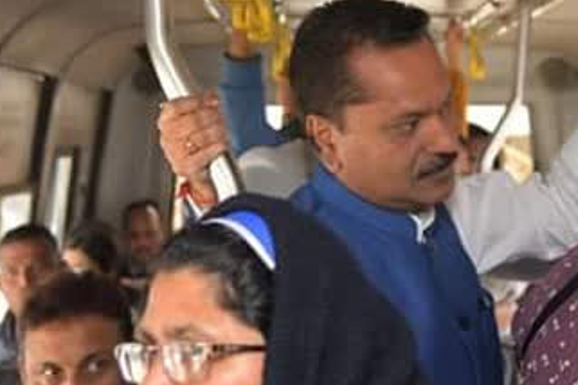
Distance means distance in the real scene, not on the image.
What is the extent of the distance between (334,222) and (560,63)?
263 inches

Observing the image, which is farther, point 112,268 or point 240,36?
point 112,268

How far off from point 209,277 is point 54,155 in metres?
6.59

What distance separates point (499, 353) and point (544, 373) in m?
0.49

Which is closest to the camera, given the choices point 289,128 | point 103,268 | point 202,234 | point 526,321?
point 202,234

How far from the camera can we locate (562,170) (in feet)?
8.74

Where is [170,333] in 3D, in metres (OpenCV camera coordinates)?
(-0.12, 0.15, 1.52)

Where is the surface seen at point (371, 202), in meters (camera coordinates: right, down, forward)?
(0.13, 0.02, 2.27)

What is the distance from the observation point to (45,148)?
25.0ft

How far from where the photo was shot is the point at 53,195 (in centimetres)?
838

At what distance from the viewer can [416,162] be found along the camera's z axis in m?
2.25

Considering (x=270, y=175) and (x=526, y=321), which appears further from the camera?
(x=270, y=175)

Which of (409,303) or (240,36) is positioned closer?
(409,303)

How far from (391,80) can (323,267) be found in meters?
0.81

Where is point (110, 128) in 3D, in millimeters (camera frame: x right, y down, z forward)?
(-1116, -402, 9045)

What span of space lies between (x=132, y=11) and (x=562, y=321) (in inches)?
193

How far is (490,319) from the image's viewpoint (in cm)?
244

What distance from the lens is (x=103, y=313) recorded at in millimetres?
3010

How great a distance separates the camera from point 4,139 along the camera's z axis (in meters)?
6.86

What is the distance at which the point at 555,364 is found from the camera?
195cm

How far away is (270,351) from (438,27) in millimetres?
5966

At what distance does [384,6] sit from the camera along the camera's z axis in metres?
2.35

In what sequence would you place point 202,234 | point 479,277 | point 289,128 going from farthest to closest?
point 289,128
point 479,277
point 202,234
